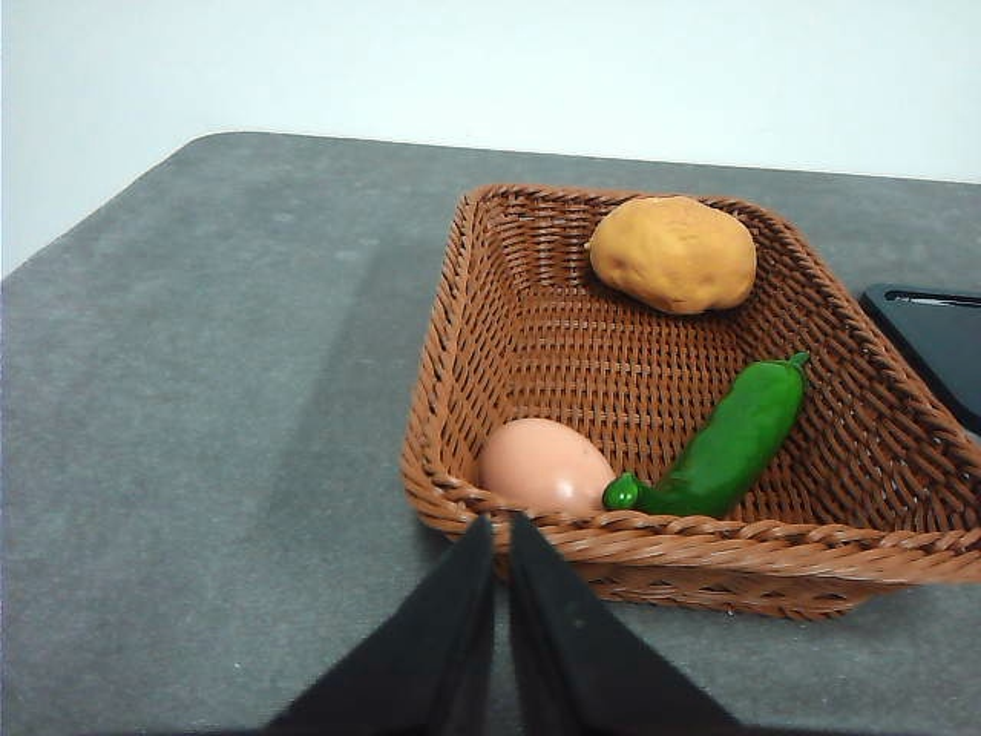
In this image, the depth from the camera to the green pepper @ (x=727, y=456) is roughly 268 millimeters.
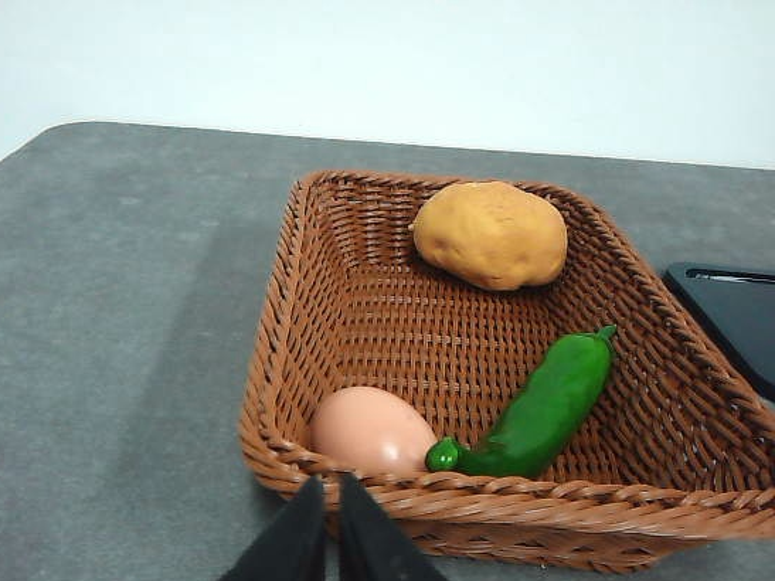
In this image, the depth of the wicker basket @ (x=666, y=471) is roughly 266 millimeters.
